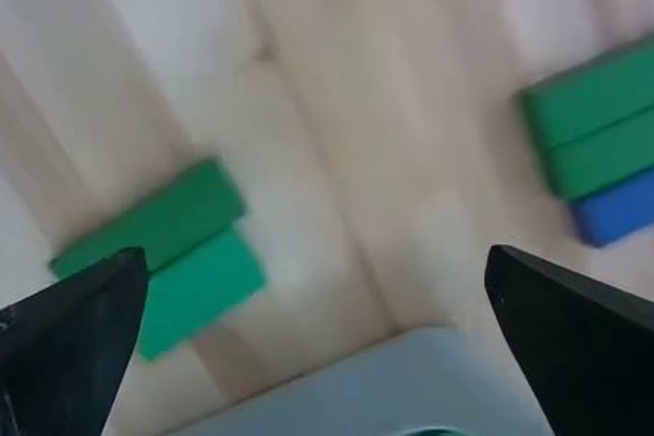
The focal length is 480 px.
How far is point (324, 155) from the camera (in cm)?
19.4
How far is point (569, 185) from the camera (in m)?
0.193
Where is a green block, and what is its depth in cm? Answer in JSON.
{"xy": [192, 209], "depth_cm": 18.1}
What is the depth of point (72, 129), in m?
0.181
